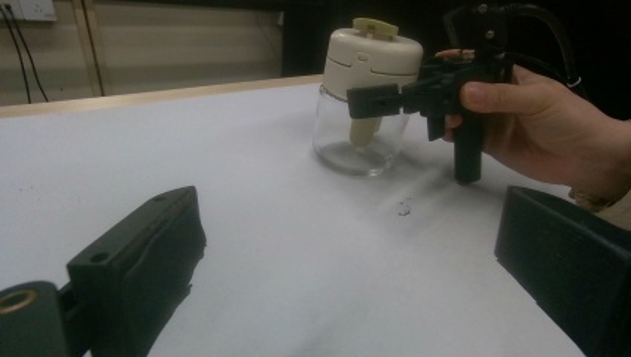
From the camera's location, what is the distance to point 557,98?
0.732ft

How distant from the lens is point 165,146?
29.5 centimetres

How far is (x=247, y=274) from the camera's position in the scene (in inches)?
7.14

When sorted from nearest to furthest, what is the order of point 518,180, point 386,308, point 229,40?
point 386,308, point 518,180, point 229,40

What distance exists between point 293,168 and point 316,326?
156 mm

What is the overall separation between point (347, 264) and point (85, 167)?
0.215 metres

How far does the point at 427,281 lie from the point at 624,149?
0.543 ft

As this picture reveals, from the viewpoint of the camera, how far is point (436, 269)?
0.205m

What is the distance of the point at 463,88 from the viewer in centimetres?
22.4

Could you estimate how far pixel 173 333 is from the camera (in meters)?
0.146

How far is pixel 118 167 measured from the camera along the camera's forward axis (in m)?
0.256

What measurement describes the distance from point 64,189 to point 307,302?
0.618ft

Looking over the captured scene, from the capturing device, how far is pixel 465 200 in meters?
0.285

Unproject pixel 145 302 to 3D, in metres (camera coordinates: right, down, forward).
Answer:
(-0.034, 0.025, 0.064)

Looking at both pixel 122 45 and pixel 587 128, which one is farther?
pixel 122 45

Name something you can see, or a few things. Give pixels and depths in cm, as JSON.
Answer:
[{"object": "jar", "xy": [371, 66], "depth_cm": 24.2}]

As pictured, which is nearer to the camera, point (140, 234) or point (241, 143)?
point (140, 234)

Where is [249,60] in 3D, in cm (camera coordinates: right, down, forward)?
(-36.1, -65.6, 179.0)
